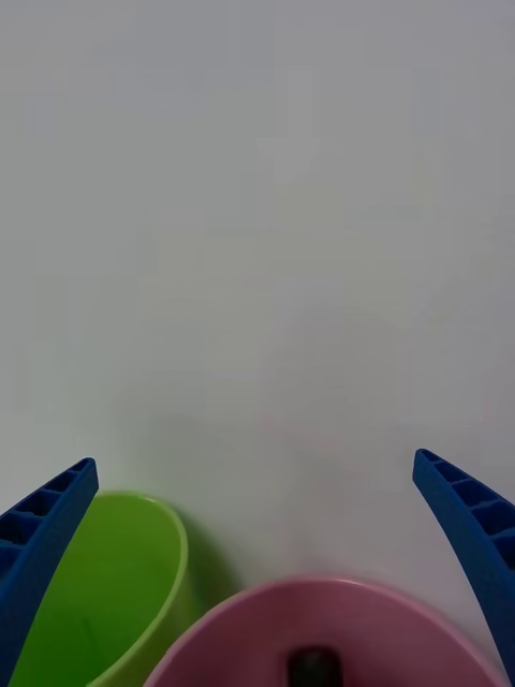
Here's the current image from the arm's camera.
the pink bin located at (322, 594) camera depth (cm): 23
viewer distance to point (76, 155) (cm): 26
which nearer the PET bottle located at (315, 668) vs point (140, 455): PET bottle located at (315, 668)
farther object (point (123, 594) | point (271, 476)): point (123, 594)
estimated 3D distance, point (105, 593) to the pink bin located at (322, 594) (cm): 20
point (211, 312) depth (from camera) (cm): 23
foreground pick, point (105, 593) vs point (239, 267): point (239, 267)
